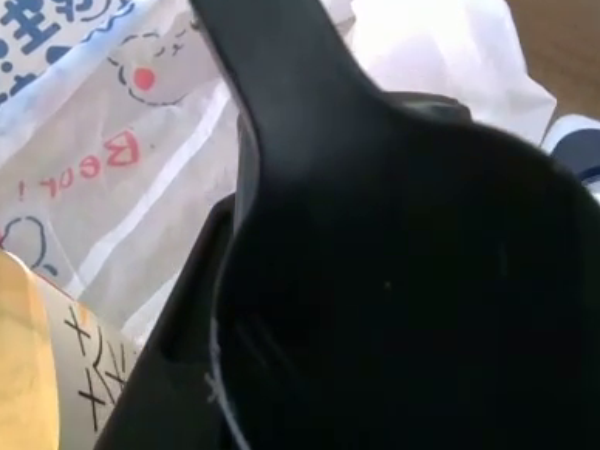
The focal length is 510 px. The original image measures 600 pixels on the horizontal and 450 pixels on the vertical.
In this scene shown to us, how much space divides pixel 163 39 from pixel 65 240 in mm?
114

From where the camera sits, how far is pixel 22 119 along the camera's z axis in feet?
0.761

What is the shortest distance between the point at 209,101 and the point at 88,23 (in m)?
0.066

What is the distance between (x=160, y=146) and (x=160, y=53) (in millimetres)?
52

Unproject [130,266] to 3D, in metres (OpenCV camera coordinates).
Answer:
(-0.075, 0.019, 0.221)

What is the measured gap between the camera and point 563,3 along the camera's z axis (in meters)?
0.264

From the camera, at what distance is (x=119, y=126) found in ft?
0.812

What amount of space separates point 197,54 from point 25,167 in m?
0.103

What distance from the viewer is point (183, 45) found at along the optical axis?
10.43 inches

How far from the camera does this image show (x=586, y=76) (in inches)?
9.58

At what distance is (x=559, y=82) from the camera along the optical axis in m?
0.244

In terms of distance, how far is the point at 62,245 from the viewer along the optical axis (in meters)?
0.226

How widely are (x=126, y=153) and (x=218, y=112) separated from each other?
50mm

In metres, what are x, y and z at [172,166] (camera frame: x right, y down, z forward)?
(-0.062, -0.029, 0.244)

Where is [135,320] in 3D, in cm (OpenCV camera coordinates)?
(-7.0, 4.1, 21.0)

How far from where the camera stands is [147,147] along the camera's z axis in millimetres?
247

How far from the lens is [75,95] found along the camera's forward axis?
239 millimetres

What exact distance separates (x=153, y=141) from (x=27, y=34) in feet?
0.246
